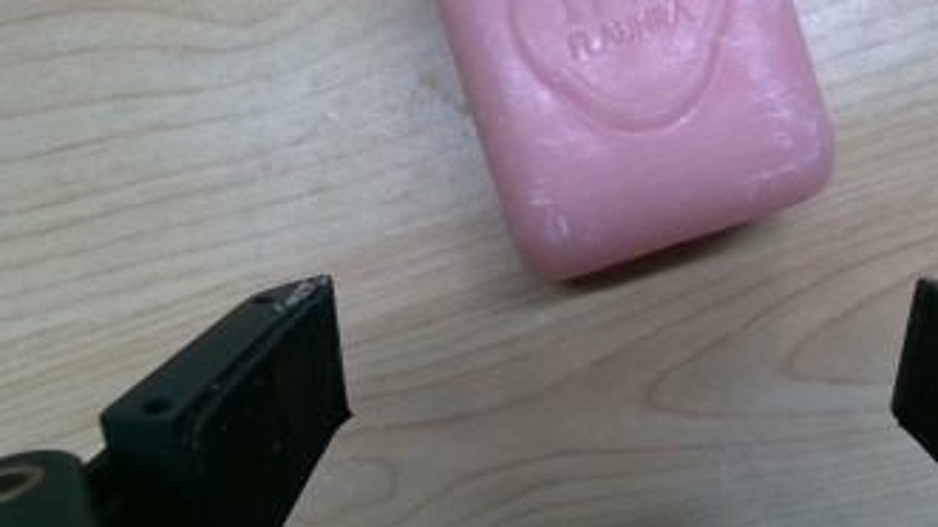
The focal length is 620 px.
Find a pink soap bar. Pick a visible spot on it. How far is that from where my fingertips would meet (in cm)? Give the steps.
Where the fingertips would meet: pixel (608, 335), depth: about 11.4 cm
Pink soap bar: pixel (636, 72), depth: about 8.9 cm
Ahead = object depth - fingertip depth = 8.9 - 11.4 = -2.5 cm
Right of the fingertips: about 0.2 cm
Down from the fingertips: about -4.0 cm
Straight-line distance = sqrt(ahead^2 + right^2 + down^2) = sqrt((-2.5)^2 + 0.2^2 + (-4.0)^2) = 4.7 cm
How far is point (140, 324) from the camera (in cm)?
12.6
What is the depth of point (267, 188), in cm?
12.3
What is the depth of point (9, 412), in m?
0.128
